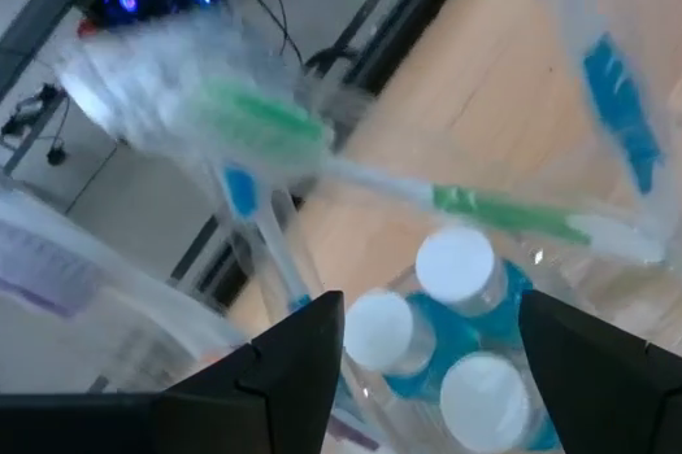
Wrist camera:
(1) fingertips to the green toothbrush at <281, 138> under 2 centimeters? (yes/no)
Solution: no
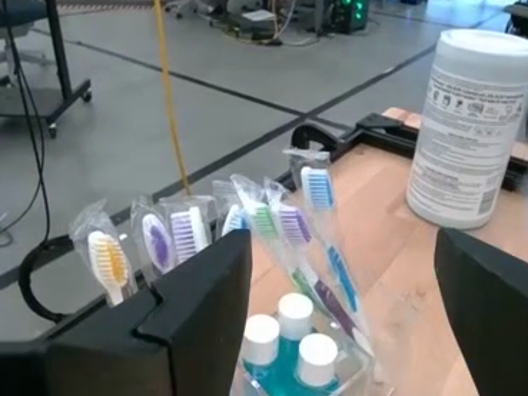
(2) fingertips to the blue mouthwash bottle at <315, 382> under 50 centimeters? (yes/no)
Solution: yes
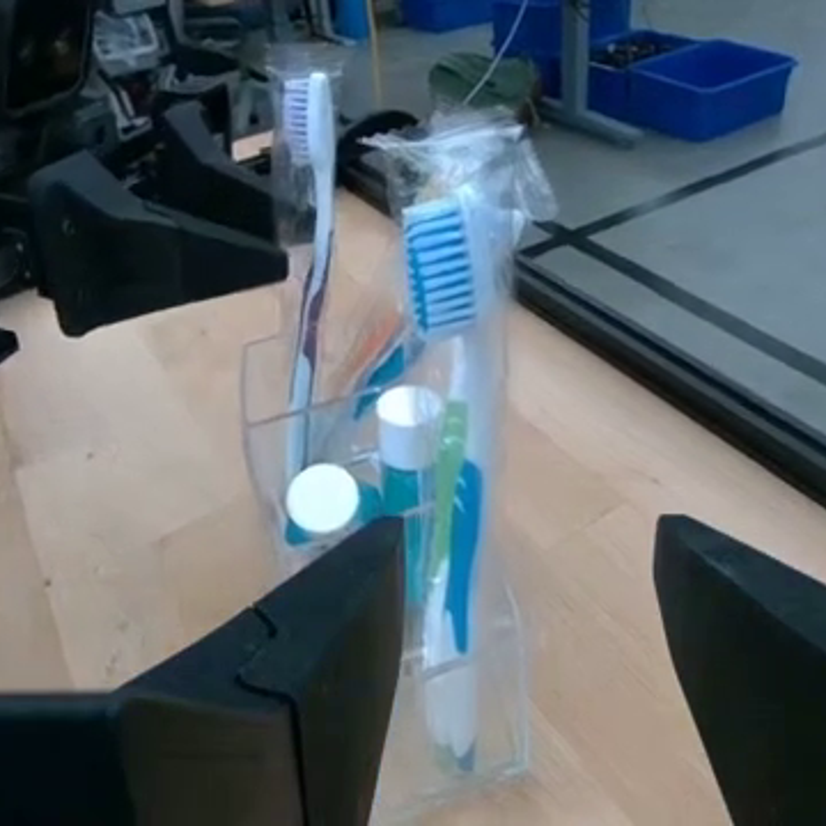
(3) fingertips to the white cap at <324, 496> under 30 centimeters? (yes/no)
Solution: yes
